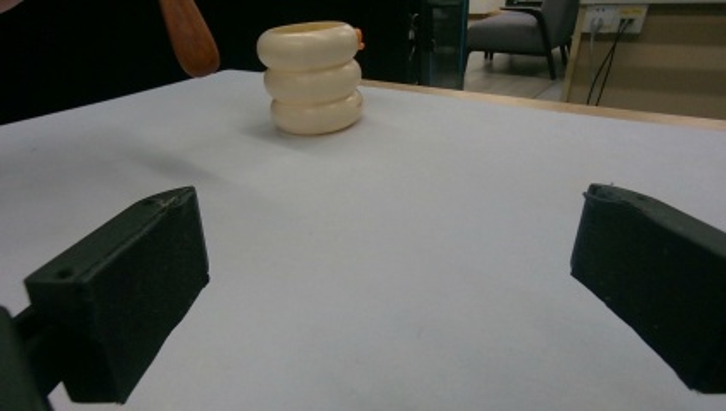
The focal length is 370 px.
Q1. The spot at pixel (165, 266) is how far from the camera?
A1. about 74 mm

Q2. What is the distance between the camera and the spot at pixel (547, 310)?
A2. about 173 mm

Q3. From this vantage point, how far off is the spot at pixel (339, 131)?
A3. about 397 mm

